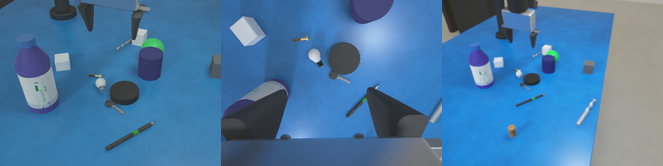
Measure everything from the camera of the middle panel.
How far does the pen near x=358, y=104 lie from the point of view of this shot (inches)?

10.8

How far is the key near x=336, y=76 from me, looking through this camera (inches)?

10.1

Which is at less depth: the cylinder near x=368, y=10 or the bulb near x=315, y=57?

cylinder

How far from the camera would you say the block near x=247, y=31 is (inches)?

8.1

